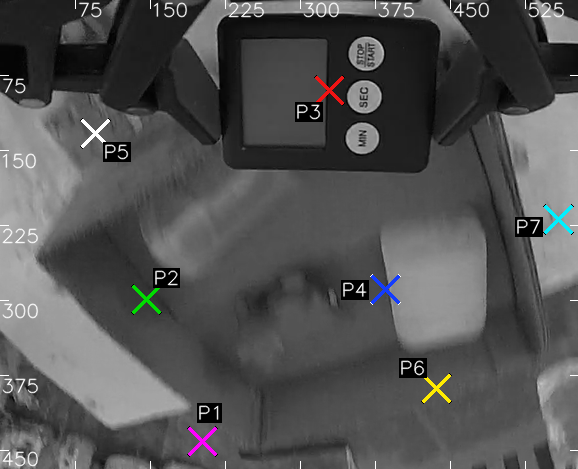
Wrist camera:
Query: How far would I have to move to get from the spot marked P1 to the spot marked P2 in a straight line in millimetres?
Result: 265
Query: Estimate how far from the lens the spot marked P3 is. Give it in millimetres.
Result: 136
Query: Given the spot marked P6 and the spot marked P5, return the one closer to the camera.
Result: spot marked P5
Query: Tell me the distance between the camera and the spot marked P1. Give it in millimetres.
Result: 521
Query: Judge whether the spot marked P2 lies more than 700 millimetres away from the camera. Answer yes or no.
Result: no
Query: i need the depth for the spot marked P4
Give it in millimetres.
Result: 348
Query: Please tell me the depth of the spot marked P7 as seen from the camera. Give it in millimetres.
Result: 315
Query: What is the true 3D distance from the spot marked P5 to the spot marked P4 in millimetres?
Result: 223
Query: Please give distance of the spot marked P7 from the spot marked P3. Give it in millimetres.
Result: 257
